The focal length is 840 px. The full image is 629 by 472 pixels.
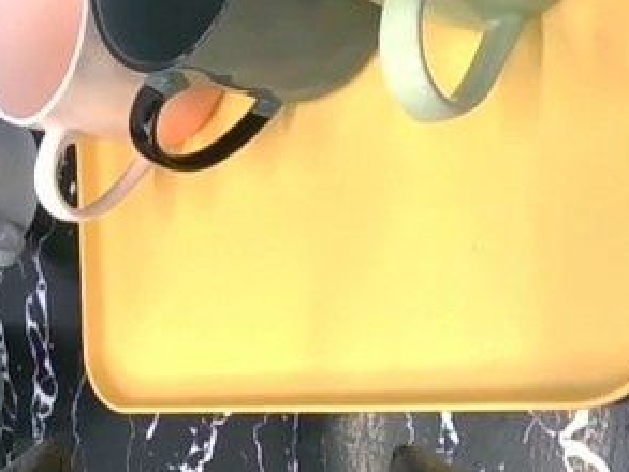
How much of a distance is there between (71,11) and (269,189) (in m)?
0.126

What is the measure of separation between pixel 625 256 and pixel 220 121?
0.205 m

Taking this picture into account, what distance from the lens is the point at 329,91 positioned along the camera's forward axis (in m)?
0.368

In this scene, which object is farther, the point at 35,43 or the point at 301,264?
the point at 35,43

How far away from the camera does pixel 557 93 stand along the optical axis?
0.306 metres

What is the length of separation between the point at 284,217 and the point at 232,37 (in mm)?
100

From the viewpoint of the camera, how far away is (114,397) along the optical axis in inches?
17.19

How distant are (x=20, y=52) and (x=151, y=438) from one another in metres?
0.202

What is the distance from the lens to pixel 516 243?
1.015 ft

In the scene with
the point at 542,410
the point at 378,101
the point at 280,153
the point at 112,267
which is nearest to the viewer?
the point at 542,410

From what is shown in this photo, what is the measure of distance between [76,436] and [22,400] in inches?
2.44

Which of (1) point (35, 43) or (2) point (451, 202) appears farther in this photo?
(1) point (35, 43)

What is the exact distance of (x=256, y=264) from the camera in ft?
1.278

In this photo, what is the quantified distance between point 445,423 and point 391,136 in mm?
116

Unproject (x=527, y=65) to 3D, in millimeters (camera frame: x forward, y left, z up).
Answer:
(315, -74, 59)

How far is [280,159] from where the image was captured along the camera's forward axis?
1.270 feet

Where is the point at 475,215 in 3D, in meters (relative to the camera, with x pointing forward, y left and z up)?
(0.321, -0.059, 0.007)

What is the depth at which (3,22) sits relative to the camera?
15.53 inches

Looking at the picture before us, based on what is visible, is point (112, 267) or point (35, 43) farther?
point (112, 267)

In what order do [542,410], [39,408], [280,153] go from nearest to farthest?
[542,410], [280,153], [39,408]

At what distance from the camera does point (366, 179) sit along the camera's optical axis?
35.5 cm

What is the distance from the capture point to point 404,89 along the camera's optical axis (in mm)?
255

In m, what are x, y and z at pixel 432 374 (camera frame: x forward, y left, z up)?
(0.324, -0.045, -0.053)
